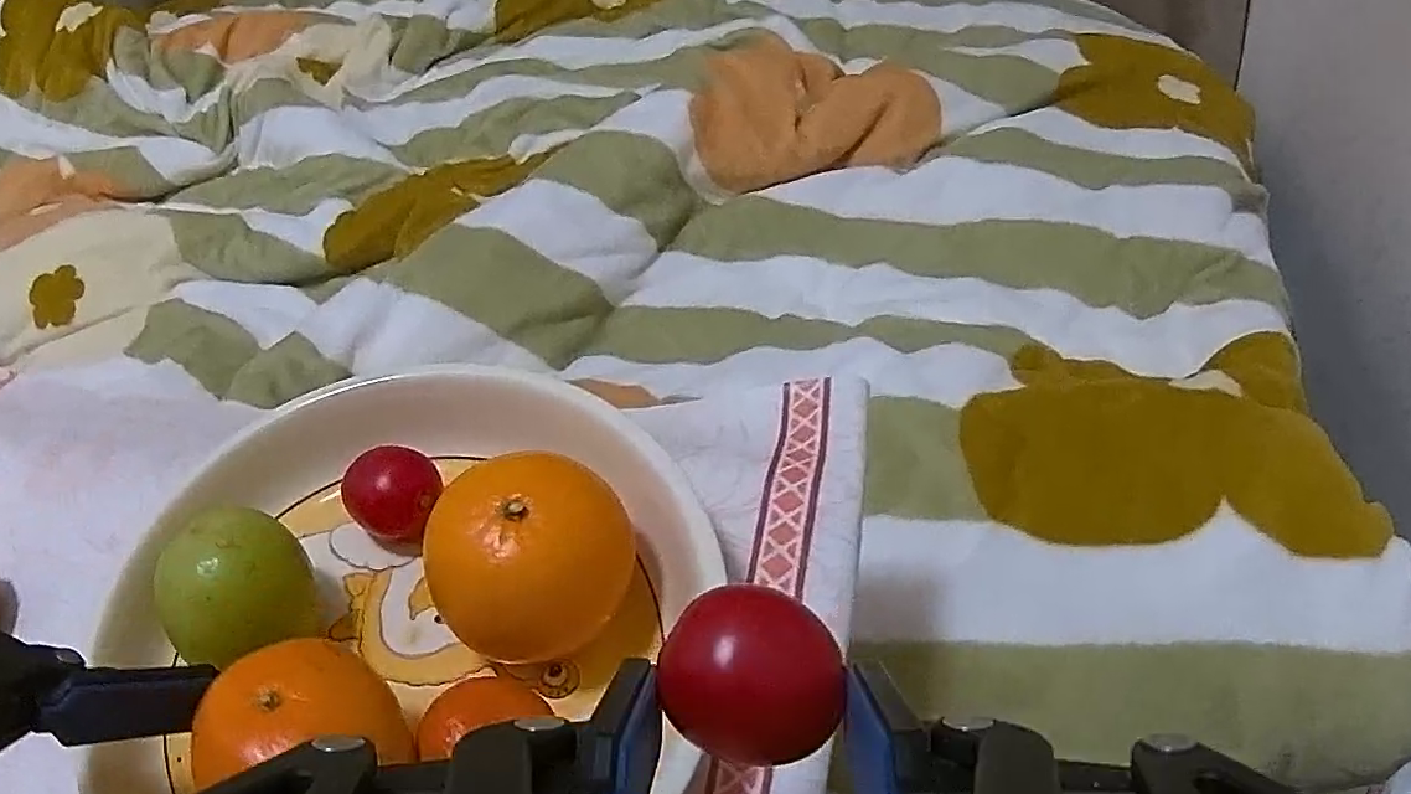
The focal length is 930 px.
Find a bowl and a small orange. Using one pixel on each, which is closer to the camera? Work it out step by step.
Bowl: pixel (454, 413), depth: about 29.6 cm
Small orange: pixel (530, 547), depth: about 22.9 cm
Compare the depths: 22.9 < 29.6
Answer: small orange
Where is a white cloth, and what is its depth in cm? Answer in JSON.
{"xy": [47, 475], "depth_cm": 32.1}
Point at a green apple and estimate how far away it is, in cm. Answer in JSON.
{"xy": [233, 581], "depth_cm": 22.8}
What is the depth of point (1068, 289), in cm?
62.3
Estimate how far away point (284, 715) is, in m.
0.196
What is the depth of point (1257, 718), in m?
0.345
